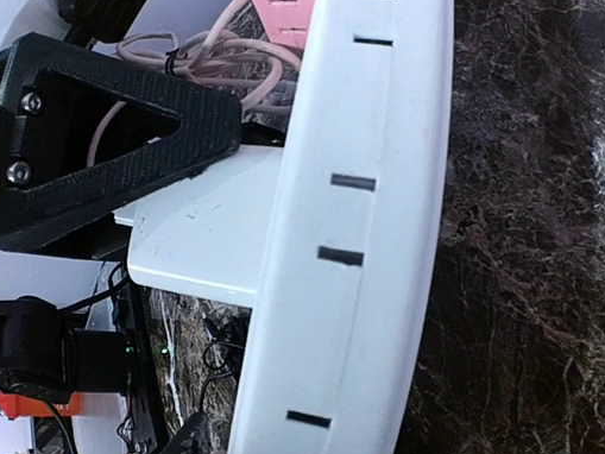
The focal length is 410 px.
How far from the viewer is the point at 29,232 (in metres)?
0.093

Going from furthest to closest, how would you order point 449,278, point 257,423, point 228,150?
point 449,278
point 228,150
point 257,423

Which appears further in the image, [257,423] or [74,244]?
[74,244]

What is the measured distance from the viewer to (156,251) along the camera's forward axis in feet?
0.325

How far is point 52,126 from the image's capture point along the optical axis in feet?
0.339

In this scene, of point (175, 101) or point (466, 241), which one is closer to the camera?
point (175, 101)

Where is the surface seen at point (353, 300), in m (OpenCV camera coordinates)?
(0.009, 0.013, 0.072)

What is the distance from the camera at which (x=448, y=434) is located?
0.123 m

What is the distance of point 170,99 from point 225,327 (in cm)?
16.9

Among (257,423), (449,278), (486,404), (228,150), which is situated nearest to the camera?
(257,423)

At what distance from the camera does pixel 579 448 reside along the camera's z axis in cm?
8.8

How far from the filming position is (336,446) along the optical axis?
0.067 metres

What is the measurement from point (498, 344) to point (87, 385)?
0.347m

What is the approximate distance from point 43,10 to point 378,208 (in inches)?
5.80

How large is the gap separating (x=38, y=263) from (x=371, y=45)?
610mm

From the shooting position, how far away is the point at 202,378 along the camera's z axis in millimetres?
264

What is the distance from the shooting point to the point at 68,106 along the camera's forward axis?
4.21 inches

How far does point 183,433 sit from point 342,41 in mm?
95

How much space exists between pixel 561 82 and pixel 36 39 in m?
0.165

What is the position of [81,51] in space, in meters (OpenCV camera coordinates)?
(-0.062, -0.050, 0.096)

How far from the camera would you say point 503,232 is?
0.122 meters

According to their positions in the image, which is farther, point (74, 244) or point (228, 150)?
point (74, 244)

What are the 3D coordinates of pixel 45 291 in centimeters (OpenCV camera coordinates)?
(-41.6, 10.6, 56.5)
